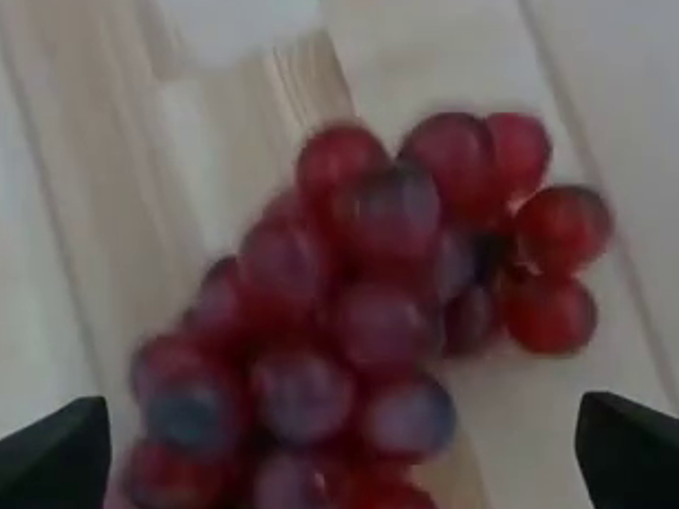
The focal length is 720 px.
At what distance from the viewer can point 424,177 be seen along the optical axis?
120 millimetres

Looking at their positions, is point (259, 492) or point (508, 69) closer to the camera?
point (259, 492)

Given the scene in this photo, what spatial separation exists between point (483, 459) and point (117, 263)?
96mm

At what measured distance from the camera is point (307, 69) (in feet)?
0.573

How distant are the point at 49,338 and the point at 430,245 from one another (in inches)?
3.92

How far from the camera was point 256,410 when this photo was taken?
0.119 metres

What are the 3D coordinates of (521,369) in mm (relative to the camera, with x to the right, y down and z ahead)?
(40, 26, 162)

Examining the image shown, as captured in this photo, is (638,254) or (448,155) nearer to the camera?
(448,155)

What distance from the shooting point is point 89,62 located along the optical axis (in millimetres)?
177

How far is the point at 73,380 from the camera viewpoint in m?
0.164

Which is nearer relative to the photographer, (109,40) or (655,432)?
(655,432)

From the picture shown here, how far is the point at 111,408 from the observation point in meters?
0.163

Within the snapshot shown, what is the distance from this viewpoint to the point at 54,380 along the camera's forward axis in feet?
0.540

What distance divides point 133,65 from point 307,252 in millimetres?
88

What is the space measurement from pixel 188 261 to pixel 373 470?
7.0cm

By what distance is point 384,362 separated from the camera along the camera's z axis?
117 mm

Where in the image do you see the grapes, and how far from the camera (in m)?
(349,419), 0.122 m

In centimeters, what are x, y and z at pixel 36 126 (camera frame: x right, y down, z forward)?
(-7.6, -3.2, 17.5)
